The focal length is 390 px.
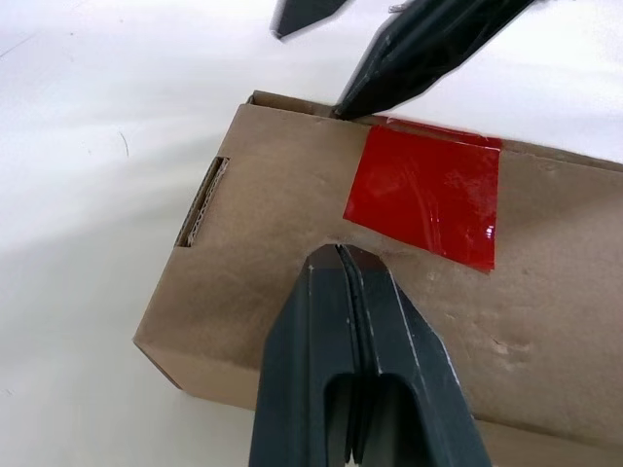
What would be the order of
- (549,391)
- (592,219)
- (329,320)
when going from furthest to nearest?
1. (592,219)
2. (549,391)
3. (329,320)

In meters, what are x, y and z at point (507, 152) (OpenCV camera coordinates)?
(0.062, -0.026, 0.121)

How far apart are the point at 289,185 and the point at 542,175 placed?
0.078 meters

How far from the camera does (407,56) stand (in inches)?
4.88

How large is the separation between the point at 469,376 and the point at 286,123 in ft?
0.299

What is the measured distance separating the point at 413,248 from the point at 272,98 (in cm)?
7.5

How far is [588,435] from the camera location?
7.8 centimetres

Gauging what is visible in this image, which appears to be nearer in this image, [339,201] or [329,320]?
[329,320]

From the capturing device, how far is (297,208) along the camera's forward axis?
109mm

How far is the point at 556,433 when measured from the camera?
0.078 metres

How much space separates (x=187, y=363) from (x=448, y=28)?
0.123 metres

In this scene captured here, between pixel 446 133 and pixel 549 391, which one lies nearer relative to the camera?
pixel 549 391

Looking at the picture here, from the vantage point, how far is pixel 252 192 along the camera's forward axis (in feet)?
0.365

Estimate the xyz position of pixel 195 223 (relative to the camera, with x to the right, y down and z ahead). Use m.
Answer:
(-0.032, -0.003, 0.105)

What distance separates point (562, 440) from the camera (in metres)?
0.078

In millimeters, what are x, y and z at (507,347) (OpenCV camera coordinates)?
(46, 27, 89)

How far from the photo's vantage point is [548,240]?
0.344 ft

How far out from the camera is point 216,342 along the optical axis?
0.087 meters

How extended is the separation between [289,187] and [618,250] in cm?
9.3

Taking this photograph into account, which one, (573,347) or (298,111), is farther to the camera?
(298,111)

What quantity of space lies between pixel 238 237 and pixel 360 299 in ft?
0.152

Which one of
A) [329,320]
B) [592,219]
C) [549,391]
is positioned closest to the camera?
[329,320]

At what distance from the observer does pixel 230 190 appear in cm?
11.1
